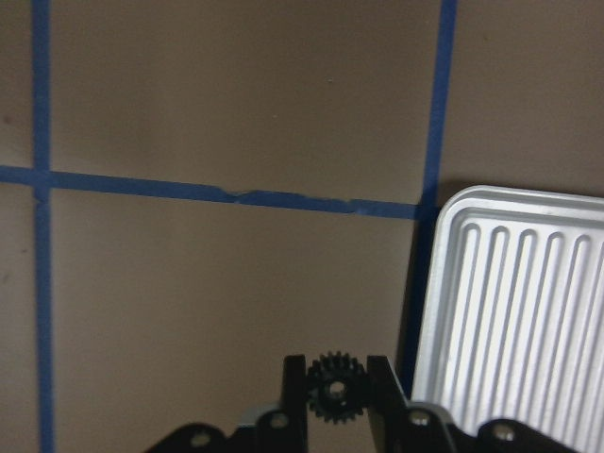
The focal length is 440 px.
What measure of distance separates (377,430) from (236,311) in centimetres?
16.5

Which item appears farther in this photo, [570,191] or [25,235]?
[570,191]

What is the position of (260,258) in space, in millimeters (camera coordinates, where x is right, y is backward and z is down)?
(-28, -282, 20)

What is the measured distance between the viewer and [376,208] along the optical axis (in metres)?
0.282

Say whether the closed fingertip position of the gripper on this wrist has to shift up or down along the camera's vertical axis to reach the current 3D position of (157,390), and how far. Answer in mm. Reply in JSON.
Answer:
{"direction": "down", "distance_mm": 51}

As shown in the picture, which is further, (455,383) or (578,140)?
(455,383)

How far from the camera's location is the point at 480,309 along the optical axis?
0.981 ft

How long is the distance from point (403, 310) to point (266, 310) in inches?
3.62

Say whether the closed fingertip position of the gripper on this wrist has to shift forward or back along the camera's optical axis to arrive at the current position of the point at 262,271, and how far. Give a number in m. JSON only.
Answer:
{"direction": "forward", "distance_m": 0.123}

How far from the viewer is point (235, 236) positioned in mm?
278

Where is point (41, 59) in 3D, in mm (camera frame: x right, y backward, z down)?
(-152, -252, -96)

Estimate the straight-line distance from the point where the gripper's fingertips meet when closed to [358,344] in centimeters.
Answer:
14.1

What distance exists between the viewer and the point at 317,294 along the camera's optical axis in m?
0.289

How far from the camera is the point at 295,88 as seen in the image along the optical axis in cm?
26.6

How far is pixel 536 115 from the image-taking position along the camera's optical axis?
0.919 ft

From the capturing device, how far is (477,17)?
26.7cm

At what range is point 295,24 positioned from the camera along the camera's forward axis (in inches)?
10.21

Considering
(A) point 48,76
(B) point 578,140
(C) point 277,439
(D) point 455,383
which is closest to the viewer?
(C) point 277,439

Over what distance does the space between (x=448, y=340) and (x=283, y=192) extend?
15.2 centimetres

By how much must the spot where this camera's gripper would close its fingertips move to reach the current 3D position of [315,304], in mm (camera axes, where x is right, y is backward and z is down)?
(-4, -130, -6)

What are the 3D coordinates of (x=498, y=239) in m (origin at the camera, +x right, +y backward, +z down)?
(0.129, -0.291, 0.008)

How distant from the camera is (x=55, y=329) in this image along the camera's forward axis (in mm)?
279

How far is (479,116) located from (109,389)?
298mm

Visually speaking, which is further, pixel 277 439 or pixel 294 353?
pixel 294 353

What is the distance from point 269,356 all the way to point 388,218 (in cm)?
12.1

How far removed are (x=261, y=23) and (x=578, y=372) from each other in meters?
0.320

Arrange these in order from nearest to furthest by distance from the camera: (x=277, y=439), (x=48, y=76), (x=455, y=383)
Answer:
(x=277, y=439), (x=48, y=76), (x=455, y=383)
